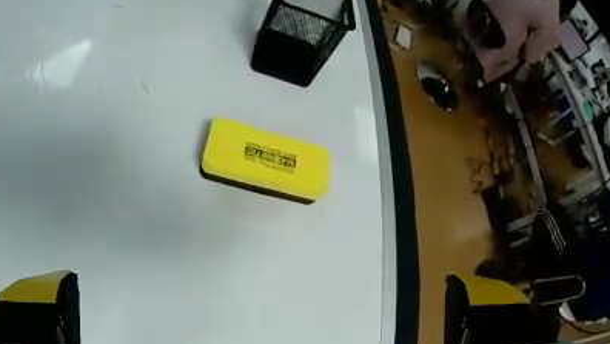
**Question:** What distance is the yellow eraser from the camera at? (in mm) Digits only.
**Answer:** 267

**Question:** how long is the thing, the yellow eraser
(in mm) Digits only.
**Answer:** 109

